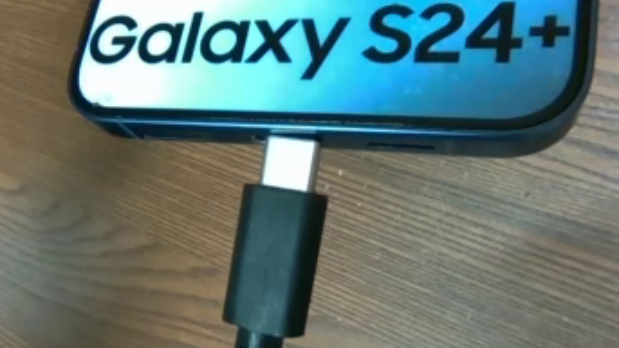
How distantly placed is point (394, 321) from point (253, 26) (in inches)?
9.70

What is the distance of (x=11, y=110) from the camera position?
1.415 feet

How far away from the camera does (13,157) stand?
432mm

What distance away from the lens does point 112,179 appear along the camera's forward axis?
38.9 centimetres

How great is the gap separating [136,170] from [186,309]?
9.7cm

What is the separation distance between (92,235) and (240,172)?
13.1 cm

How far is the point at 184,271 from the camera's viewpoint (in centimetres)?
36.5

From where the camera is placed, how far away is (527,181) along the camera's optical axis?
28.2cm

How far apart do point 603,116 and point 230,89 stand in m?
0.230

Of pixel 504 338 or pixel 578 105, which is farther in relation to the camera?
pixel 504 338

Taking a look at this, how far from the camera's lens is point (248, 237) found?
88mm

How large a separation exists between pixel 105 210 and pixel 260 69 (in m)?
0.337

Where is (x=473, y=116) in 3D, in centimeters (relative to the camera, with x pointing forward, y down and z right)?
(7.6, -0.7, 2.0)

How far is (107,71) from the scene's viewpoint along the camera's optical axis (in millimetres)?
94

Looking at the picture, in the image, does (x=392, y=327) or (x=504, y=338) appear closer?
(x=504, y=338)

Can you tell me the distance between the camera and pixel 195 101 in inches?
3.44

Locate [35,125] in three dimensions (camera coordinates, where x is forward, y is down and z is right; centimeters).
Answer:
(42.0, -3.6, -20.3)

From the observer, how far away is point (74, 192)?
404mm

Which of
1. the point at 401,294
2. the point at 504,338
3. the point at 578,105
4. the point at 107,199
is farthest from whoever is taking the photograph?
the point at 107,199

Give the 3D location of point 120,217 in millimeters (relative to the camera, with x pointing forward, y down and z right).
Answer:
(387, 29, -129)

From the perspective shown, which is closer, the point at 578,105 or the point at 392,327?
the point at 578,105

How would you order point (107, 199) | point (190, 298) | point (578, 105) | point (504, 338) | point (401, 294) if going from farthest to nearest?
point (107, 199) > point (190, 298) > point (401, 294) > point (504, 338) > point (578, 105)
